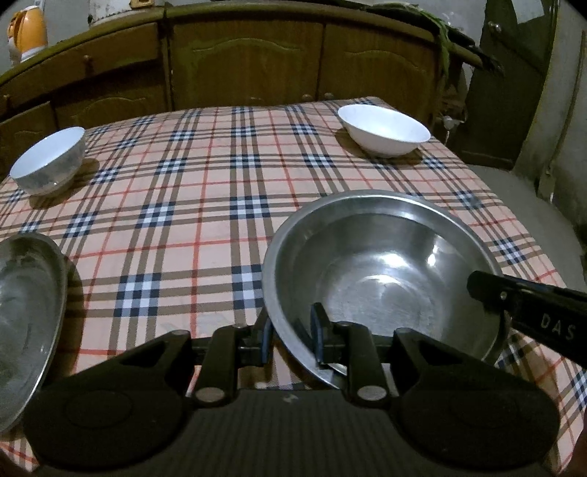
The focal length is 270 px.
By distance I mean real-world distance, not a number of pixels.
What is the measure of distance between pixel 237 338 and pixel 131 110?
735 mm

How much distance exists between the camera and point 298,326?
14.8 cm

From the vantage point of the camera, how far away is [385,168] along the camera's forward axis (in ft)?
1.20

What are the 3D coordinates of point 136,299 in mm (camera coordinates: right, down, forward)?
(-123, 38, 188)

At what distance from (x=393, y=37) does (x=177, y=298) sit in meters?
0.75

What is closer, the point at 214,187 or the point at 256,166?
the point at 214,187

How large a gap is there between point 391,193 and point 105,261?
0.850 ft

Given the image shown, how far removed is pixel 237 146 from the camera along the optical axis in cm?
36.9

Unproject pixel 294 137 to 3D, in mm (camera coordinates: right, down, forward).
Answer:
(3, -176, 400)

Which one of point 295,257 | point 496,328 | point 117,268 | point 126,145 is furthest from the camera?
point 126,145

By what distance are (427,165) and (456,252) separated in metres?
0.25

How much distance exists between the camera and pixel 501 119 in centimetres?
123.9

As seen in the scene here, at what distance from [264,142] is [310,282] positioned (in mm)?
274

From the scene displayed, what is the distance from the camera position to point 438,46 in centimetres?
50.3

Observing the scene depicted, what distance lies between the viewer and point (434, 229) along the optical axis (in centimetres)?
19.8

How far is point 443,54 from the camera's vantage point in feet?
1.65

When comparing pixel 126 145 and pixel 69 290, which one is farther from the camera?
pixel 126 145

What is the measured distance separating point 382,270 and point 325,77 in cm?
59.5

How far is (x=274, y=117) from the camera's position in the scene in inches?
17.35

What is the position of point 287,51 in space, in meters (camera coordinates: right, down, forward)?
(-0.013, -0.477, 0.531)

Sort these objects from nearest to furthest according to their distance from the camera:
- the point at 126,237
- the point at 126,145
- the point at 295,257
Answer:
the point at 295,257, the point at 126,237, the point at 126,145

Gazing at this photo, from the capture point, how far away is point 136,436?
40 millimetres

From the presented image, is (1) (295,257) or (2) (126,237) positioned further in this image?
(2) (126,237)
